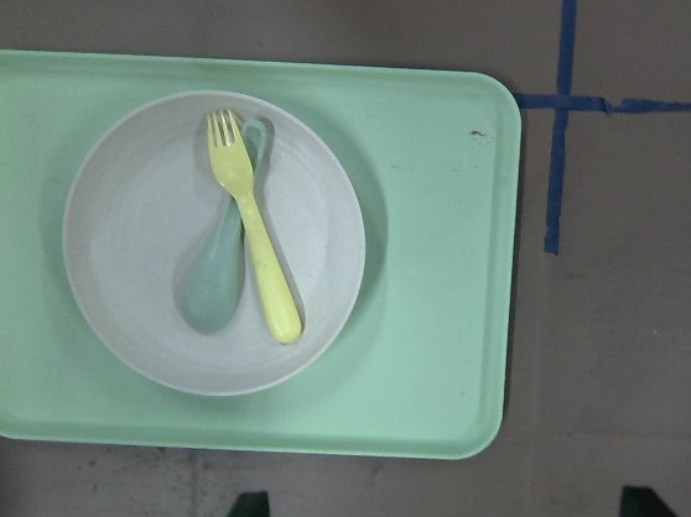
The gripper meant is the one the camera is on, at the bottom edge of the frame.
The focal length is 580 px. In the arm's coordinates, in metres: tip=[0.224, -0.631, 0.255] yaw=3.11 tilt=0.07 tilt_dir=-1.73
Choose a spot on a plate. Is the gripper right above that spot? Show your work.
Plate: pixel (146, 200)
Going straight down, the gripper lands at: (413, 362)
Offset right in the image ≈ -0.183 m
Offset up in the image ≈ 0.119 m
Image right, in the arm's axes = (cos(yaw), sin(yaw)) = (cos(3.11), sin(3.11)) = (-1.000, 0.032)
Image up, in the arm's axes = (-sin(yaw), cos(yaw)) = (-0.032, -1.000)
Move = offset right * image right + offset up * image up = -0.183 * (-1.000, 0.032) + 0.119 * (-0.032, -1.000) = (0.179, -0.125) m
Goal = tip + move = (0.224, -0.631) + (0.179, -0.125) = (0.403, -0.756) m
Distance to move = sqrt(0.179^2 + (-0.125)^2) = 0.218 m
Lined up (within 0.02 m)? 0.218 >= 0.02, so no
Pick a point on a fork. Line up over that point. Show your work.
Fork: pixel (232, 170)
Going straight down, the gripper lands at: (413, 362)
Offset right in the image ≈ -0.117 m
Offset up in the image ≈ 0.135 m
Image right, in the arm's axes = (cos(yaw), sin(yaw)) = (cos(3.11), sin(3.11)) = (-1.000, 0.032)
Image up, in the arm's axes = (-sin(yaw), cos(yaw)) = (-0.032, -1.000)
Move = offset right * image right + offset up * image up = -0.117 * (-1.000, 0.032) + 0.135 * (-0.032, -1.000) = (0.113, -0.139) m
Goal = tip + move = (0.224, -0.631) + (0.113, -0.139) = (0.337, -0.770) m
Distance to move = sqrt(0.113^2 + (-0.139)^2) = 0.179 m
Lined up to begin with (within 0.02 m)? 0.179 >= 0.02, so no
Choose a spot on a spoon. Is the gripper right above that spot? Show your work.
Spoon: pixel (216, 275)
Going straight down, the gripper lands at: (413, 362)
Offset right in the image ≈ -0.137 m
Offset up in the image ≈ 0.067 m
Image right, in the arm's axes = (cos(yaw), sin(yaw)) = (cos(3.11), sin(3.11)) = (-1.000, 0.032)
Image up, in the arm's axes = (-sin(yaw), cos(yaw)) = (-0.032, -1.000)
Move = offset right * image right + offset up * image up = -0.137 * (-1.000, 0.032) + 0.067 * (-0.032, -1.000) = (0.135, -0.071) m
Goal = tip + move = (0.224, -0.631) + (0.135, -0.071) = (0.359, -0.702) m
Distance to move = sqrt(0.135^2 + (-0.071)^2) = 0.153 m
Lined up (within 0.02 m)? 0.153 >= 0.02, so no
